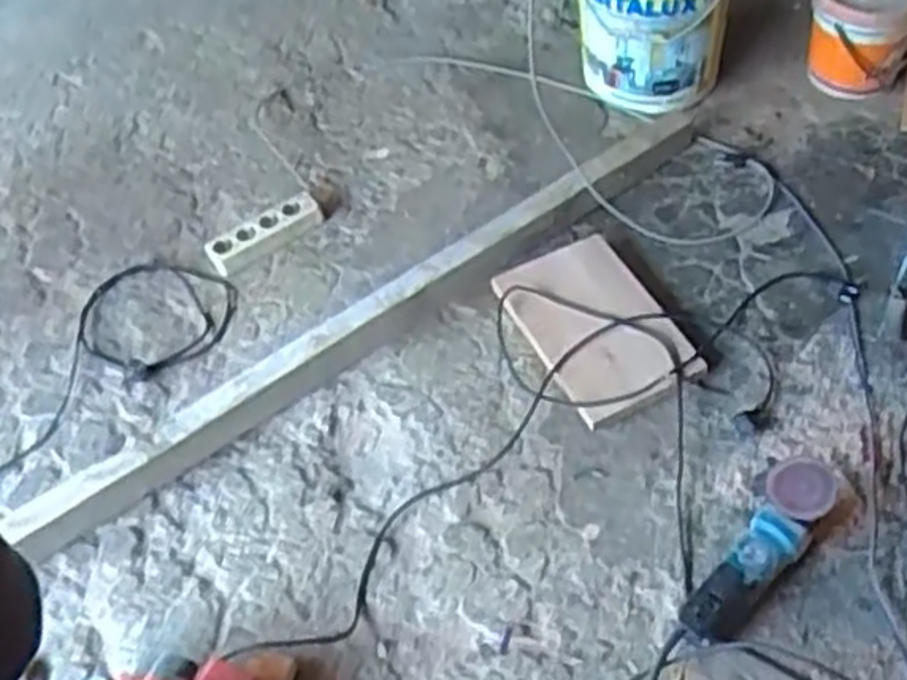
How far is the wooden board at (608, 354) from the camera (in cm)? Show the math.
Endpoints: (542, 255), (647, 403)
Actual size ≈ 28.5 cm
Size in the image = √((647 - 542)² + (403 - 255)²) = 181 px
Focal length ≈ 1010 px
Distance = focal length · actual size / size in the image = 1010 · 28.5 / 181 = 159.0 cm
